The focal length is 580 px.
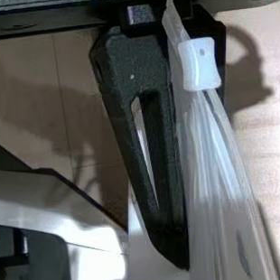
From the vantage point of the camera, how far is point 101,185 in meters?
1.106

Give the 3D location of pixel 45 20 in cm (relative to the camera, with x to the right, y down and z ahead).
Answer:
(-2.6, -3.3, 15.8)

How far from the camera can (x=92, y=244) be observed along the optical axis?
816 millimetres

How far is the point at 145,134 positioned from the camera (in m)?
0.168

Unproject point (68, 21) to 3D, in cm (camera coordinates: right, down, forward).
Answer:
(-2.1, -3.5, 16.8)

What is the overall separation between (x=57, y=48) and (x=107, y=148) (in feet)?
0.801

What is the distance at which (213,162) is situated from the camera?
14.3 centimetres

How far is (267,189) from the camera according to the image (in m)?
0.295

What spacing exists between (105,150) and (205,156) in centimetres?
98.6

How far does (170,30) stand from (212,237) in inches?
2.07

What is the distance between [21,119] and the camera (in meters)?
1.157

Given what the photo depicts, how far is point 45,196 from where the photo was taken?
0.845 meters

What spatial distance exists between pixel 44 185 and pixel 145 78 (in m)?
0.708

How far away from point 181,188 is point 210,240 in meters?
0.027

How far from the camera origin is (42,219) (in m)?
0.834

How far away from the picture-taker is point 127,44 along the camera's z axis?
162 millimetres

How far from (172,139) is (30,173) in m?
0.723

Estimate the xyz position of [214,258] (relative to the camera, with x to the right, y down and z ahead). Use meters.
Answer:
(0.018, 0.028, 0.145)
